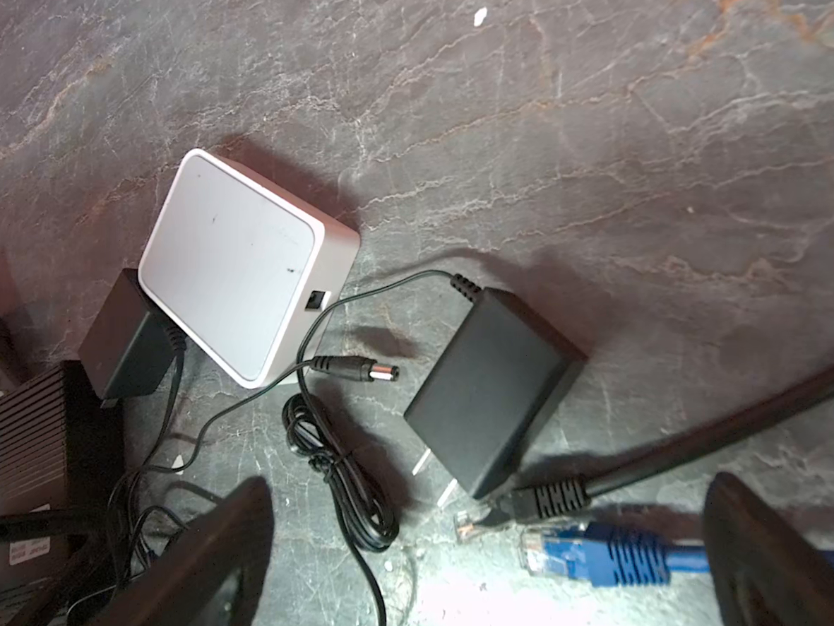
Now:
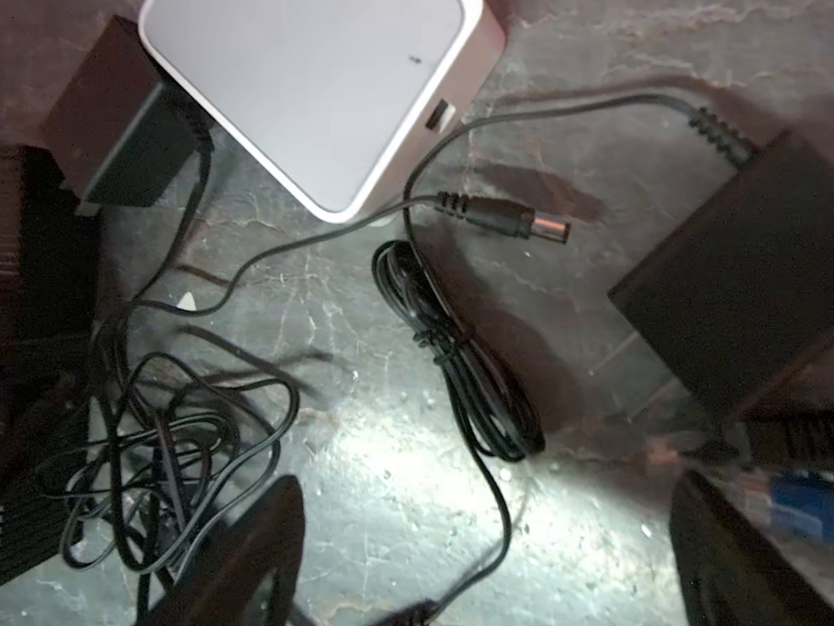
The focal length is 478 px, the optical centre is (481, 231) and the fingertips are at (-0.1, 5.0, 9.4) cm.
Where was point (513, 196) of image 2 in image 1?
[371, 348]
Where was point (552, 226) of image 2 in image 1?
[383, 370]
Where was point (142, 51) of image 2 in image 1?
[138, 290]
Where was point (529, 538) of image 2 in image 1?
[408, 617]
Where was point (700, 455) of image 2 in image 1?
[489, 523]
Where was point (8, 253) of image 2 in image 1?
[58, 447]
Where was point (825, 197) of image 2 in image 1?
[509, 328]
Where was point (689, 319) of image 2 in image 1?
[447, 424]
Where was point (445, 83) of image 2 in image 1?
[310, 282]
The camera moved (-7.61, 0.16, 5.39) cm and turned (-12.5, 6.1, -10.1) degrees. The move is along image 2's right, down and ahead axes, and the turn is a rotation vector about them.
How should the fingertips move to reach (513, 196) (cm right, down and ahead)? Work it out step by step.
Match in image 1: (371, 348)
Lens distortion: small
With the camera's turn undone = (371, 348) rotated by (12.5, -6.1, 10.1) degrees = (309, 218)
Disparity in x = 309 - 513 = -204 px
Pixels from centre = 309 - 481 = -172 px
Depth = (focal length * move right - pixels from centre * move ahead) / disparity = (478 * (-7.61) - (-172) * 5.39) / (-204) = (-3637.58 - (-927.08)) / (-204) = -2710.5 / (-204) = 13.3 cm
Right of the camera = (x - centre x) * depth / focal length = (513 - 481) * 13.3 / 478 = 0.9 cm
Down from the camera = (y - centre y) * depth / focal length = (196 - 231) * 13.3 / 478 = -1.0 cm
From the fingertips = (right, down, depth) - fingertips = (0.9, -1.0, 13.3) - (-0.1, 5.0, 9.4) = (1.0, -6.0, 3.9) cm
Would the fingertips close on that exact spot? no
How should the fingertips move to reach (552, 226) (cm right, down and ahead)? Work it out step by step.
Match in image 1: (383, 370)
Lens distortion: small
With the camera's turn undone = (383, 370) rotated by (12.5, -6.1, 10.1) degrees = (319, 241)
Disparity in x = 319 - 552 = -233 px
Pixels from centre = 319 - 481 = -162 px
Depth = (focal length * move right - pixels from centre * move ahead) / disparity = (478 * (-7.61) - (-162) * 5.39) / (-233) = (-3637.58 - (-873.18)) / (-233) = -2764.4 / (-233) = 11.9 cm
Right of the camera = (x - centre x) * depth / focal length = (552 - 481) * 11.9 / 478 = 1.8 cm
Down from the camera = (y - centre y) * depth / focal length = (226 - 231) * 11.9 / 478 = -0.1 cm
From the fingertips = (right, down, depth) - fingertips = (1.8, -0.1, 11.9) - (-0.1, 5.0, 9.4) = (1.9, -5.1, 2.5) cm
Would the fingertips close on that exact spot? no
